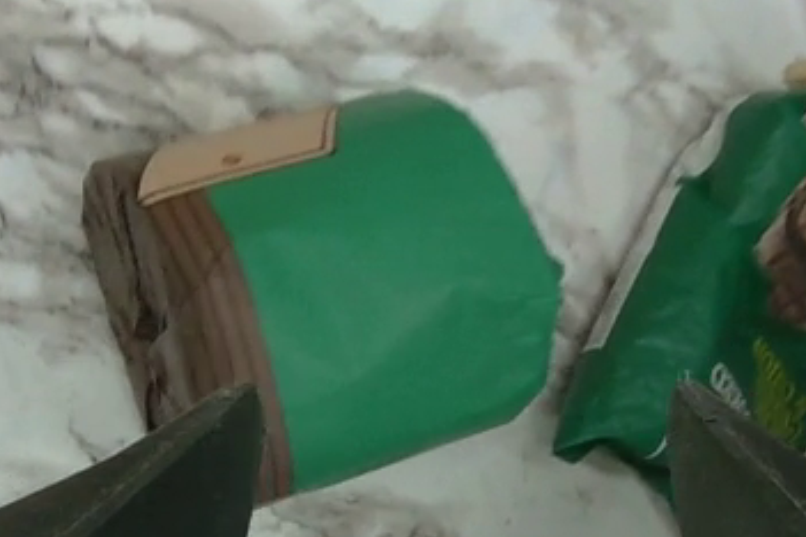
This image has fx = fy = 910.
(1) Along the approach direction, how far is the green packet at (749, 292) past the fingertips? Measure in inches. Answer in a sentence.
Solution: Along the tool axis, the green packet at (749, 292) sits beyond the tool tip by 7.6 inches.
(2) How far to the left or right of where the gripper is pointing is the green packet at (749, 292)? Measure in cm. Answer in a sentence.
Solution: The side offset from the fingertips to the green packet at (749, 292) works out to 12.7 centimeters right.
